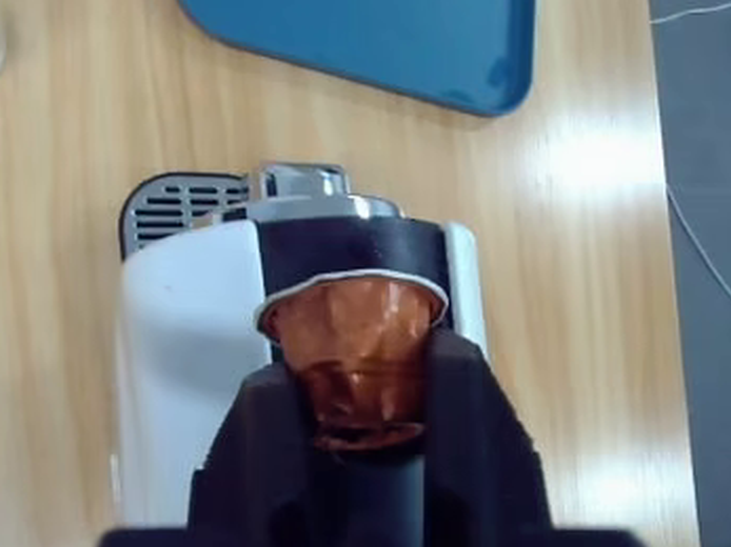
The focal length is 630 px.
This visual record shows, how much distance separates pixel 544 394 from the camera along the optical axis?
0.432 metres

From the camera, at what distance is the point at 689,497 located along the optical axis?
469 millimetres

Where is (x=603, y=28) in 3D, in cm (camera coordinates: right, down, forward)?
(17.9, -18.2, 51.0)

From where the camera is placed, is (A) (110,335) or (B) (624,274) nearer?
(A) (110,335)

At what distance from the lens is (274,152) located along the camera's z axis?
1.255ft

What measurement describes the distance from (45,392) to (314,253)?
226 mm

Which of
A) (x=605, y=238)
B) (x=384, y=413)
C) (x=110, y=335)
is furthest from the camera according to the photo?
(x=605, y=238)

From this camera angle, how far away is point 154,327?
155 mm

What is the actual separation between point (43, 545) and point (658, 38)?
69.59 inches

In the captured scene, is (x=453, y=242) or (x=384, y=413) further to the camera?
(x=453, y=242)

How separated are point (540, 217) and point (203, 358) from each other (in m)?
0.355

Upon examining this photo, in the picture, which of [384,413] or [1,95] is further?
[1,95]

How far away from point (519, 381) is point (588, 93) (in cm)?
22.4

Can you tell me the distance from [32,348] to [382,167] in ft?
0.746

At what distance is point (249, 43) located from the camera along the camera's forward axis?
0.379 meters

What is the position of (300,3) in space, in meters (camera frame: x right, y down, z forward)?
(-0.039, -0.158, 0.405)

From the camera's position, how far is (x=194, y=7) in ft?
1.237

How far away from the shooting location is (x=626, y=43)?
0.518 meters

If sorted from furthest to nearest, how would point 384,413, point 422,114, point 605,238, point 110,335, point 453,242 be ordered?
point 605,238 > point 422,114 > point 110,335 > point 453,242 > point 384,413

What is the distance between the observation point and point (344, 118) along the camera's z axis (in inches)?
16.00

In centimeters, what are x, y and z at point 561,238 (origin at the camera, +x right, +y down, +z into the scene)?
(14.1, -2.4, 46.1)

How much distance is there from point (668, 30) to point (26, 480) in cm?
180.3

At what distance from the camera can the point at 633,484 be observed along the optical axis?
45.0 cm
